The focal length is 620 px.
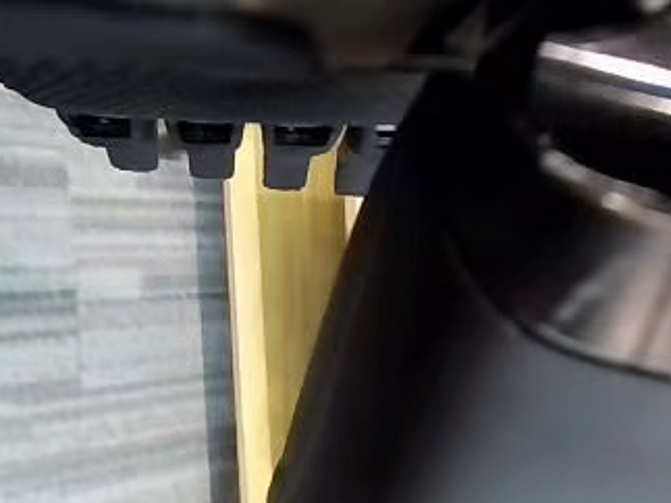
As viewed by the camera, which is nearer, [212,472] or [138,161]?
[138,161]

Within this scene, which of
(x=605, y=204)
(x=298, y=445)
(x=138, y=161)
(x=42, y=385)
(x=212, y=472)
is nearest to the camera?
(x=605, y=204)

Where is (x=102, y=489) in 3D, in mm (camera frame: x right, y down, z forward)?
(-233, 239, 597)

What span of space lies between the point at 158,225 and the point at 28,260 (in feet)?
0.46

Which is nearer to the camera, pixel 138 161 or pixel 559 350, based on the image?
pixel 559 350

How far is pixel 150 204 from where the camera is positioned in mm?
639

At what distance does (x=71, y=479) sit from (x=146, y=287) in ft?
0.66

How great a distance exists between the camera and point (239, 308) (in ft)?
1.97

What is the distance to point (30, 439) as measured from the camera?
55.3 cm

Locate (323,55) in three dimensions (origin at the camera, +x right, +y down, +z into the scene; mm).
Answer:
(-1, -18, 56)

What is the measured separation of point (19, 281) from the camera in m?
0.55

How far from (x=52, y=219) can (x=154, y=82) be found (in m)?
0.57

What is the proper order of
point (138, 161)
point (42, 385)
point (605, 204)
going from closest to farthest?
point (605, 204) < point (138, 161) < point (42, 385)

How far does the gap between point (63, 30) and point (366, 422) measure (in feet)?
0.14

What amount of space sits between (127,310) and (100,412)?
10.5 centimetres

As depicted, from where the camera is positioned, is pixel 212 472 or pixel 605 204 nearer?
pixel 605 204

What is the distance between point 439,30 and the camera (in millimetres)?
53

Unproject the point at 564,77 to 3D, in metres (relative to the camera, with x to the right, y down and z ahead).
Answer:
(0.017, -0.013, 0.048)

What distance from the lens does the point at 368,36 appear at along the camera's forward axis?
0.173ft

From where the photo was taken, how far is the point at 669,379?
0.150 feet

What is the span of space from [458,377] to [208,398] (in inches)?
26.26

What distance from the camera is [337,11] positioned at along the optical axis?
50 millimetres

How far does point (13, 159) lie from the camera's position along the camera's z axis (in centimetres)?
55.0
